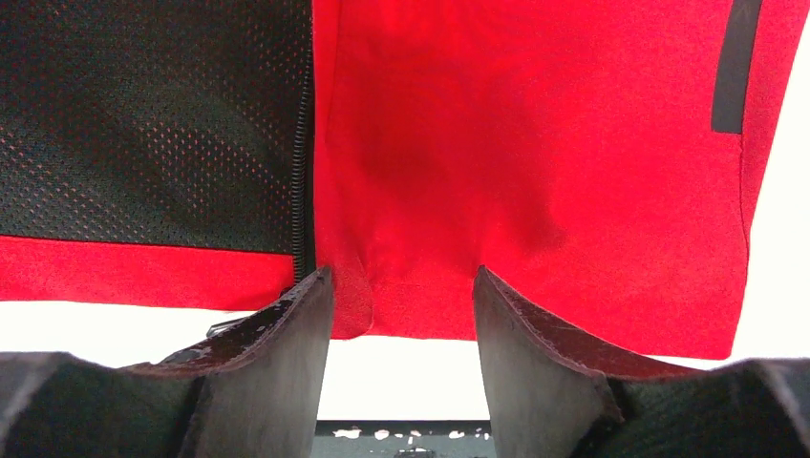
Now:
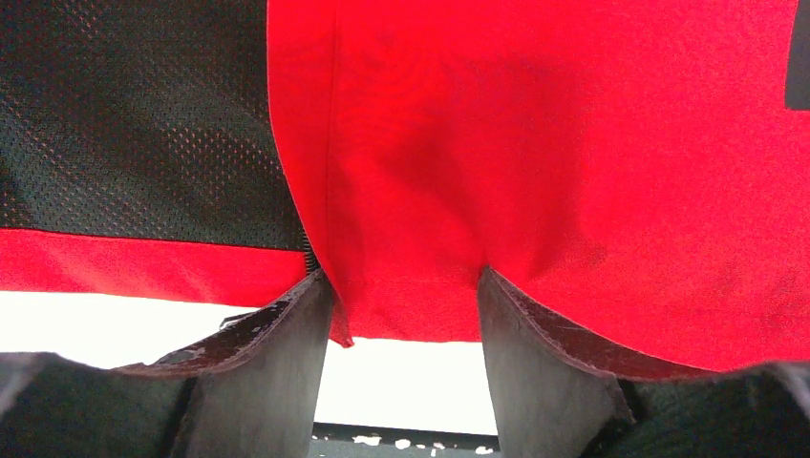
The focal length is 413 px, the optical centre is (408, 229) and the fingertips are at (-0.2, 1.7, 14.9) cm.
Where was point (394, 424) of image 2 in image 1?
[374, 416]
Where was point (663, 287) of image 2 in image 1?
[624, 283]
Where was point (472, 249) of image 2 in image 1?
[457, 252]
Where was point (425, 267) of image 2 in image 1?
[412, 267]
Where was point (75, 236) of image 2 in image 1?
[37, 240]
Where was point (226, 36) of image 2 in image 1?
[217, 37]
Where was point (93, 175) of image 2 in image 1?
[61, 175]
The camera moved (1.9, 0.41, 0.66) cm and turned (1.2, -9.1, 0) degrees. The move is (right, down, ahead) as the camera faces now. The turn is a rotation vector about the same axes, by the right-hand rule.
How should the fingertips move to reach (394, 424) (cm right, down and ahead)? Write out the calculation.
In image 1: (374, 416)
Lens distortion: small
Corrected for the turn = (374, 416) rotated by (-1.2, 9.1, 0) degrees = (440, 426)
Parallax in x = 440 − 394 = 46 px
Pixels from centre = 440 − 408 = 32 px
Depth = (focal length × move right − pixels from centre × move ahead) ÷ parallax = (413 × 1.9 − 32 × 0.66) ÷ 46 = (784.7 − 21.12) ÷ 46 = 763.58 ÷ 46 = 16.6 cm
Right of the camera = (x − centre x) × depth ÷ focal length = (394 − 408) × 16.6 ÷ 413 = -0.6 cm
Down from the camera = (y − centre y) × depth ÷ focal length = (424 − 229) × 16.6 ÷ 413 = 7.8 cm
Offset = (right, down, depth) − fingertips = (-0.6, 7.8, 16.6) − (-0.2, 1.7, 14.9) = (-0.4, 6.1, 1.7) cm
Between the fingers? no
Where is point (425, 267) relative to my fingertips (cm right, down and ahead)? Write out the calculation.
In image 1: (412, 267)
Lens distortion: small
Corrected for the turn = (412, 267) rotated by (-1.2, 9.1, 0) degrees = (478, 276)
Parallax in x = 478 − 425 = 53 px
Pixels from centre = 478 − 408 = 70 px
Depth = (focal length × move right − pixels from centre × move ahead) ÷ parallax = (413 × 1.9 − 70 × 0.66) ÷ 53 = (784.7 − 46.2) ÷ 53 = 738.5 ÷ 53 = 13.9 cm
Right of the camera = (x − centre x) × depth ÷ focal length = (425 − 408) × 13.9 ÷ 413 = 0.6 cm
Down from the camera = (y − centre y) × depth ÷ focal length = (267 − 229) × 13.9 ÷ 413 = 1.3 cm
Offset = (right, down, depth) − fingertips = (0.6, 1.3, 13.9) − (-0.2, 1.7, 14.9) = (0.8, -0.4, -1.0) cm
Between the fingers? maybe
